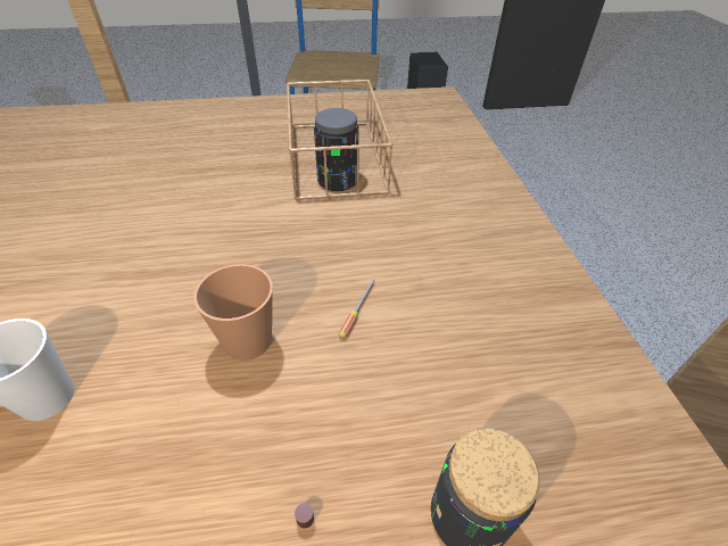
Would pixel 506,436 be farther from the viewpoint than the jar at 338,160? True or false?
false
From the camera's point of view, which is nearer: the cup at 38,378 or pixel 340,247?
The cup at 38,378 is nearer.
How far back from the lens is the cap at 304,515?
41.1 cm or so.
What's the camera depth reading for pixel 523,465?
The depth is 34.9 cm.
